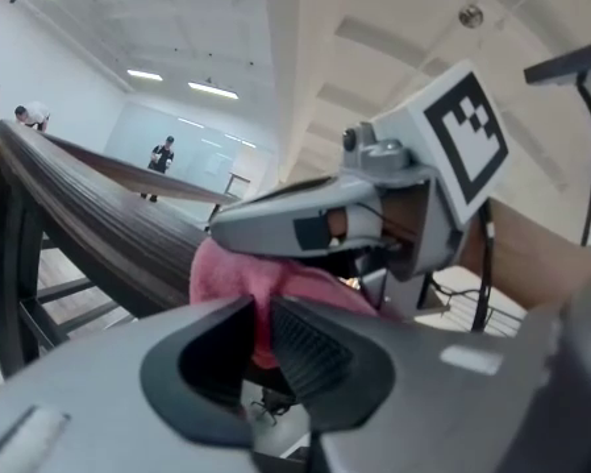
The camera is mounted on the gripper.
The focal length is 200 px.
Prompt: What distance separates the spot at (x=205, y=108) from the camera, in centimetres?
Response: Maybe 438.6 cm.

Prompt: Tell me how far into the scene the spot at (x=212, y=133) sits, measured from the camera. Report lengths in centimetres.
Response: 419.4 cm, roughly.

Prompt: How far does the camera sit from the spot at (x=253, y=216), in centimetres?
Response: 11.0 cm or so.

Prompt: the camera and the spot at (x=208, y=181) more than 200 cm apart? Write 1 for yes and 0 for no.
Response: 1

